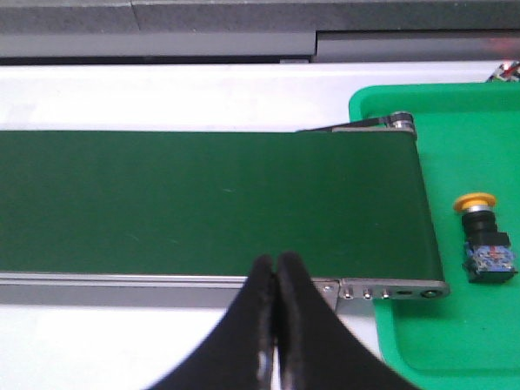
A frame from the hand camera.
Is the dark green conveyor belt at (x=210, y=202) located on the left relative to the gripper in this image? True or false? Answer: True
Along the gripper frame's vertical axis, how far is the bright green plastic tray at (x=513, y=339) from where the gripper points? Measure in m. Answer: 0.184m down
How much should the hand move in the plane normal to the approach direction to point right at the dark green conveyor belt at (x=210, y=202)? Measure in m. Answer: 0.062m left, 0.084m down
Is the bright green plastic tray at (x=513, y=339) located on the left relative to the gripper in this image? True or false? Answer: False
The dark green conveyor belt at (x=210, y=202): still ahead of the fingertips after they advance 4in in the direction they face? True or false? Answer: True
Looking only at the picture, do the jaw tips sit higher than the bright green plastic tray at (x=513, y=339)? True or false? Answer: True
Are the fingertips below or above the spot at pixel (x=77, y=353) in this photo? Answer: Above
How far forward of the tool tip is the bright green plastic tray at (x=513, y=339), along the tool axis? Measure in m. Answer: 0.189m
